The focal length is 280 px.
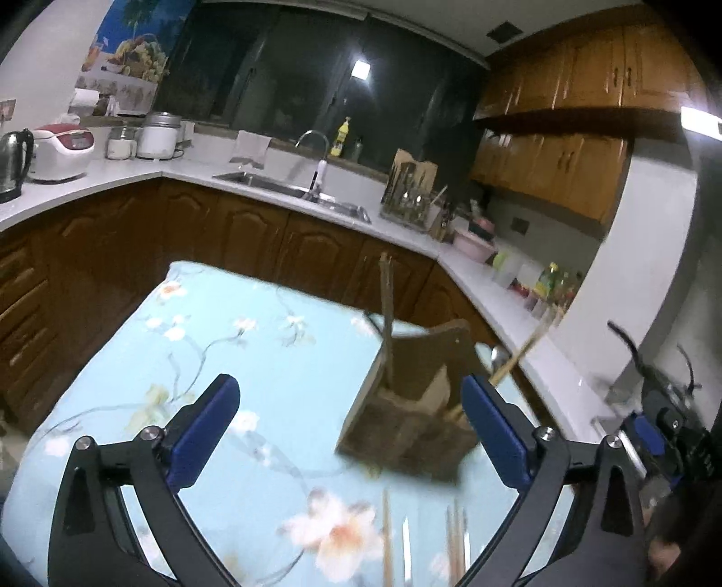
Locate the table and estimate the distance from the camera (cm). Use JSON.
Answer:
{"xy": [270, 361], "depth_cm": 39.1}

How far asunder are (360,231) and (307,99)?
3.645 ft

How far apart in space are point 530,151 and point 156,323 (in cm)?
160.3

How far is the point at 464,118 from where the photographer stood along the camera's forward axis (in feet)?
5.135

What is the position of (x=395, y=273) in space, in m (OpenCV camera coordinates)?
(0.230, -0.110, 1.325)

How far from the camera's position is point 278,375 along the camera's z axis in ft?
1.223

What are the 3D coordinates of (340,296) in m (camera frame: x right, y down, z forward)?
(-0.039, -0.002, 1.373)

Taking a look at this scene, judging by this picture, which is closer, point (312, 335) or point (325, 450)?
point (325, 450)

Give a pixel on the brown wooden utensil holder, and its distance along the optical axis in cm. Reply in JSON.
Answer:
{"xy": [406, 420], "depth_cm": 25.2}

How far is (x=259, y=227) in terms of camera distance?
120.2cm

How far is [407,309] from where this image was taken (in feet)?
4.642

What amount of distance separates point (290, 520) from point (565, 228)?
156.7cm

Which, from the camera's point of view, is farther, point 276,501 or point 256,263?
point 256,263

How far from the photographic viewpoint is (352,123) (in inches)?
62.51

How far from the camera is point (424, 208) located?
155.4 cm

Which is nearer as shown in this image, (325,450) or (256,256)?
(325,450)

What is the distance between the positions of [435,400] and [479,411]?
17.8 cm

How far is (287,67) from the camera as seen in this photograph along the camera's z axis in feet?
4.595

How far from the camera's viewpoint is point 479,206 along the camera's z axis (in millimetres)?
1818
